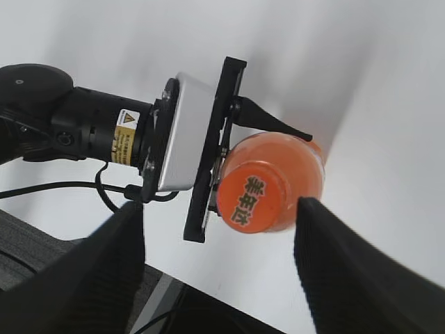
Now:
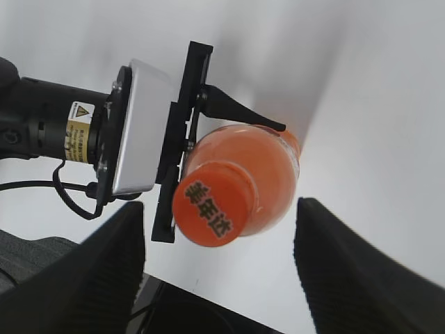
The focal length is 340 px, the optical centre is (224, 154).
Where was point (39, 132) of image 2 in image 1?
[90, 136]
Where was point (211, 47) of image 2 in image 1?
[245, 62]
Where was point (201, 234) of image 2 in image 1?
[241, 223]
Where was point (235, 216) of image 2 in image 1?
[271, 209]
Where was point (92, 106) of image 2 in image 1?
[138, 114]
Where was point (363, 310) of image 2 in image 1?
on the gripper
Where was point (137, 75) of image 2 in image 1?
[184, 86]
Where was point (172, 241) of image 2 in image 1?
[203, 241]
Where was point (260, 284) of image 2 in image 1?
[282, 290]
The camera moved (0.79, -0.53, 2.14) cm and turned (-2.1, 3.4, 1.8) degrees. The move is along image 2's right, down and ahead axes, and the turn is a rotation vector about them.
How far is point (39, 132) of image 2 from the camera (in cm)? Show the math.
In image 1: (90, 136)
Lens distortion: small
Corrected for the turn = (90, 136) rotated by (2.1, -3.4, -1.8) degrees = (65, 128)
Parallax in x = 65 - 39 = 26 px
Pixels from centre = 65 - 224 = -159 px
Depth = (focal length * move right - pixels from centre * move ahead) / parallax = (340 * 0.79 - (-159) * 2.14) / 26 = (268.6 - (-340.26)) / 26 = 608.86 / 26 = 23.4 cm
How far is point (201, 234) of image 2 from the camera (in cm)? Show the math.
In image 1: (241, 223)
Lens distortion: small
Corrected for the turn = (241, 223) rotated by (2.1, -3.4, -1.8) degrees = (223, 210)
Parallax in y = 210 - 234 = -24 px
Pixels from centre = 210 - 154 = 56 px
Depth = (focal length * move down - pixels from centre * move ahead) / parallax = (340 * (-0.53) - 56 * 2.14) / (-24) = (-180.2 - 119.84) / (-24) = -300.04 / (-24) = 12.5 cm
